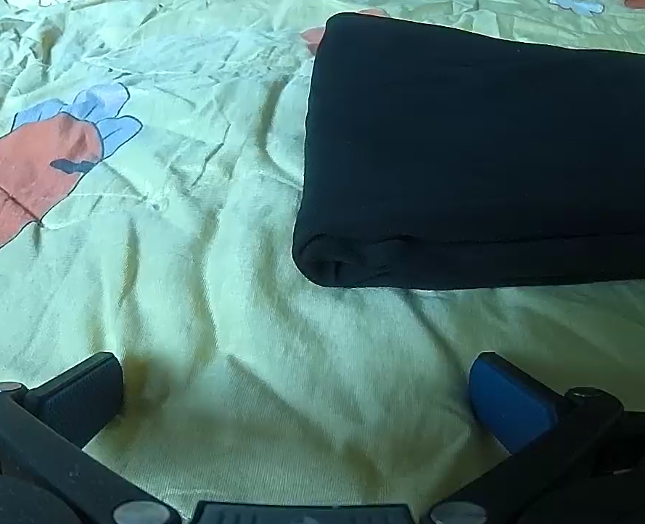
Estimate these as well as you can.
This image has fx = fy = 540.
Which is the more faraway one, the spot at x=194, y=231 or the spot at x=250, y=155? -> The spot at x=250, y=155
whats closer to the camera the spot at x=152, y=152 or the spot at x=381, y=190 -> The spot at x=381, y=190
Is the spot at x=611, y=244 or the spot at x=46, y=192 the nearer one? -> The spot at x=611, y=244
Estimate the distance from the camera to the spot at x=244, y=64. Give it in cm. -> 31.7 cm
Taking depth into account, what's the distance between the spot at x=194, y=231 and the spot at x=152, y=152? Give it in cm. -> 6.4 cm
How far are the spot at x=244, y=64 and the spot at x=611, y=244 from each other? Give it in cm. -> 24.3 cm
